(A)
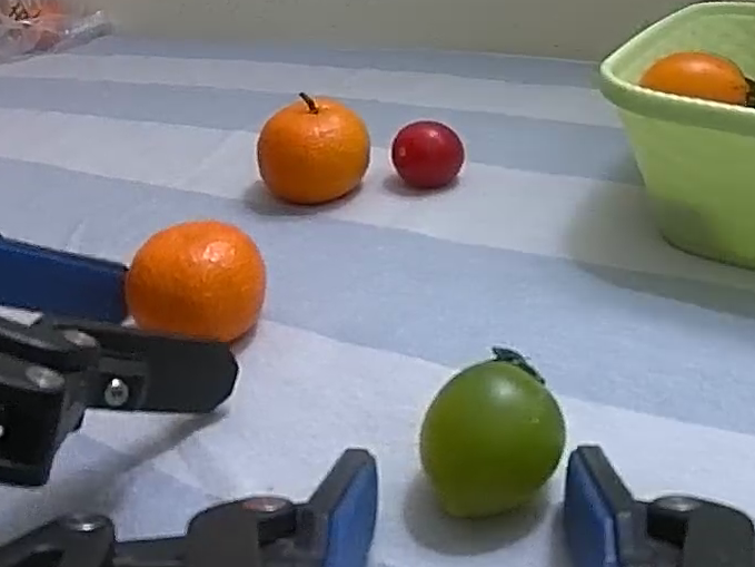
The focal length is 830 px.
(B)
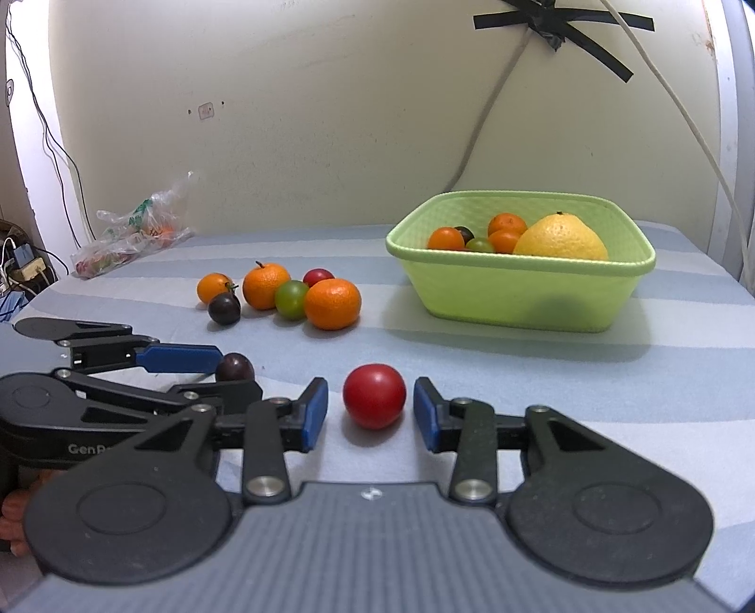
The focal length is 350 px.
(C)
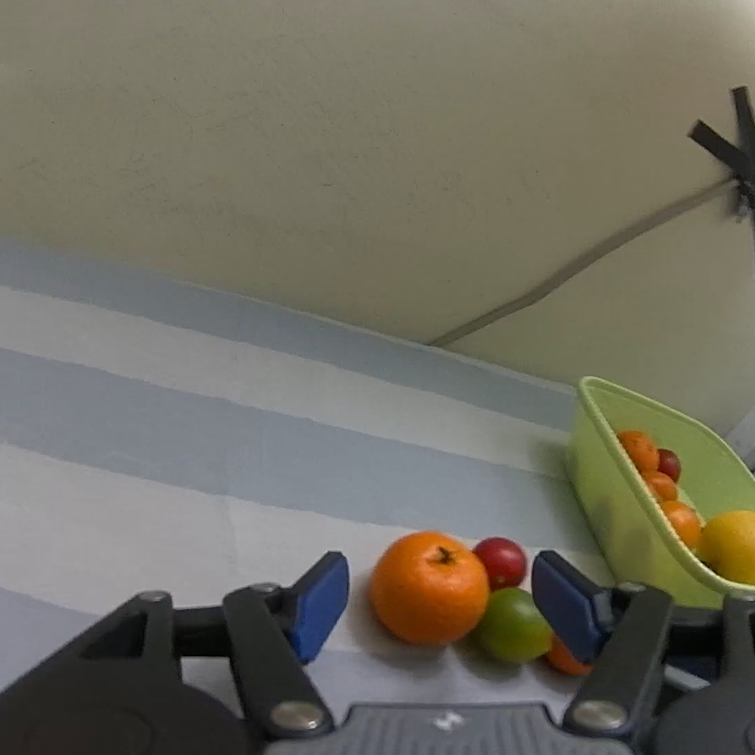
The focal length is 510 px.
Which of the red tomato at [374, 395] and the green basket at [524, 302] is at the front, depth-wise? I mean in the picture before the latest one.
the red tomato

